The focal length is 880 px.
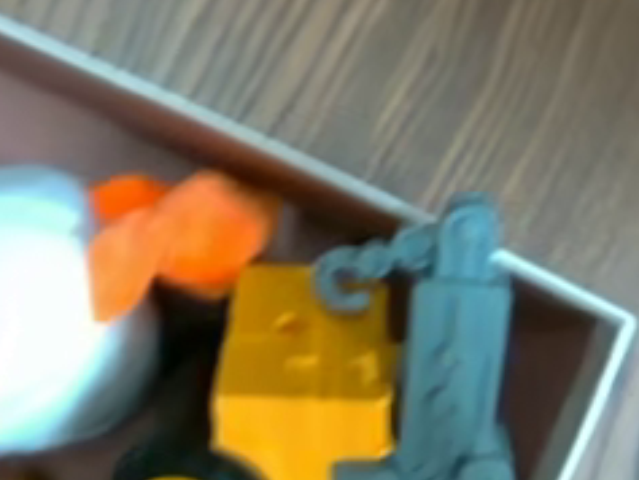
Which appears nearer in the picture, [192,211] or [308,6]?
[192,211]

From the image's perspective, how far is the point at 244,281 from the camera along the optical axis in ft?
0.646

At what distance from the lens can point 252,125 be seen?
265 millimetres

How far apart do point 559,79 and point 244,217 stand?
0.393ft

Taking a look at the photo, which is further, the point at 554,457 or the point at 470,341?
the point at 554,457

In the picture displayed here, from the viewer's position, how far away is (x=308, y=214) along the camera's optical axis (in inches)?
10.34

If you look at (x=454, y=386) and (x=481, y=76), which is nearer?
(x=454, y=386)

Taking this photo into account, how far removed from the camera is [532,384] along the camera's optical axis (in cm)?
21.0

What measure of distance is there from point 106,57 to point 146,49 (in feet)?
0.041

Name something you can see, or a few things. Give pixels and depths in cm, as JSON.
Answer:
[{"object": "yellow toy truck", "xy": [303, 384], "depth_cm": 16.9}]

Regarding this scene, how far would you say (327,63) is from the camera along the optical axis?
267 millimetres

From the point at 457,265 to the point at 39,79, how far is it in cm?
13.9

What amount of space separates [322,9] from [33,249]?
0.402 feet

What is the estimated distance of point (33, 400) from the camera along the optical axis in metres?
0.192

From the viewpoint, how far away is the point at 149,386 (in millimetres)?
221

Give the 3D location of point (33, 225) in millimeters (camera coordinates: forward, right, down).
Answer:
(193, -65, -3)

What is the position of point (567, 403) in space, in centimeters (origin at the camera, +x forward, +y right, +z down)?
(19.3, 5.2, 3.4)

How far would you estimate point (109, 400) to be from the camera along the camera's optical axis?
0.672 feet
